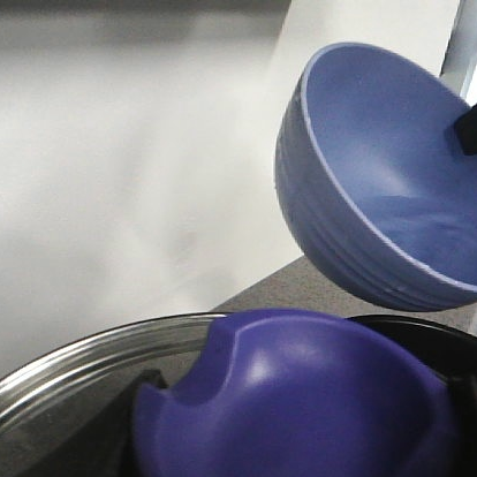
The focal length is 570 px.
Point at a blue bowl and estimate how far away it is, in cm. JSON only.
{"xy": [305, 437], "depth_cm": 10.0}
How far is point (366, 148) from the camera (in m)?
0.337
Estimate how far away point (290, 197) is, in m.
0.253
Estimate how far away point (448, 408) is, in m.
0.101
